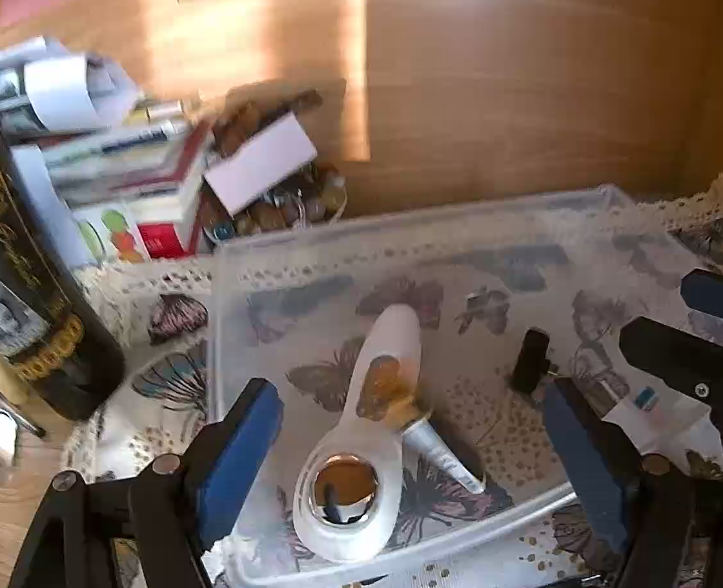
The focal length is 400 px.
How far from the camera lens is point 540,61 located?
10.81 inches

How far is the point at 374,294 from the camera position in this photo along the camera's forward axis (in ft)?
0.859

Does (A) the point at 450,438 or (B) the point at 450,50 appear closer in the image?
(A) the point at 450,438

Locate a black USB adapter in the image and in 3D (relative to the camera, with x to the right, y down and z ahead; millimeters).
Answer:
[531,359], at (94, 38, 206)

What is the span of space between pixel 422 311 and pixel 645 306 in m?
0.169

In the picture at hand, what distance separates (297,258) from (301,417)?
0.103 m

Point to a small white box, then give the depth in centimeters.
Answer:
(260, 168), 23.9 centimeters

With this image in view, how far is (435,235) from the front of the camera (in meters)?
0.293

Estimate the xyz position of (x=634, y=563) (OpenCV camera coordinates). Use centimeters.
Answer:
(4.2, 4.5, 4.1)

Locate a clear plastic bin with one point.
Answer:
(547, 210)

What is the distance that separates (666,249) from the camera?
282 millimetres

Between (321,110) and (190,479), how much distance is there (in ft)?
0.927

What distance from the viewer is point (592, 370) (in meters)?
0.205

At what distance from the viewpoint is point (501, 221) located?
301 mm

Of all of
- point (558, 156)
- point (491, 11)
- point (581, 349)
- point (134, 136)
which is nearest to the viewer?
point (134, 136)

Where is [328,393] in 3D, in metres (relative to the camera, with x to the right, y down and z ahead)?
(-0.019, 0.053, 0.209)

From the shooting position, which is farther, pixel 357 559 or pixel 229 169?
pixel 229 169

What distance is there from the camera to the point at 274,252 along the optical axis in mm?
247

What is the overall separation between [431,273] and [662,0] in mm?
360

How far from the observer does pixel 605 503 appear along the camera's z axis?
0.205ft
